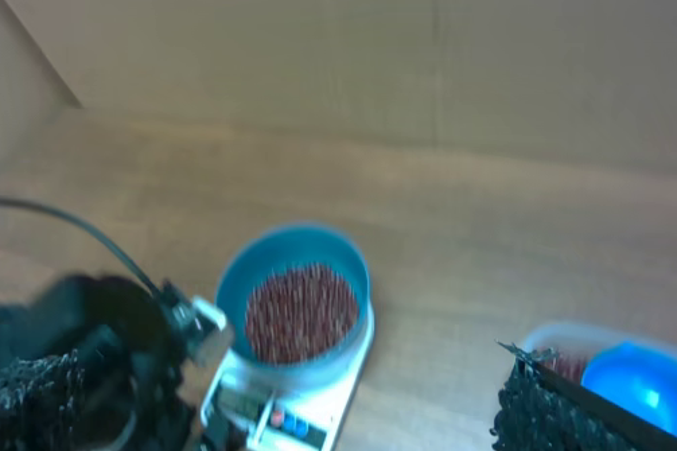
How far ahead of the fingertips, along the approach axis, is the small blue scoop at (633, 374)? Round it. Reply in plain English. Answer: 22 cm ahead.
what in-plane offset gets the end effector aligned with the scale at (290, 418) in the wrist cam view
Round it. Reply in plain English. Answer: Go 1 cm to the left and 31 cm down.
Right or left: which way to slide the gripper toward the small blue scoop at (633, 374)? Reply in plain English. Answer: I'm going with right.
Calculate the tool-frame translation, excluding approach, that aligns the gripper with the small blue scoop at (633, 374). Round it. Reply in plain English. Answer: In the gripper's own frame, pointing the fingers straight at the small blue scoop at (633, 374) calls for a shift of 29 cm to the right and 21 cm down.
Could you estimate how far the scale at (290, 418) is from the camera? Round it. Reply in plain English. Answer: The camera is 46 cm from the scale at (290, 418).
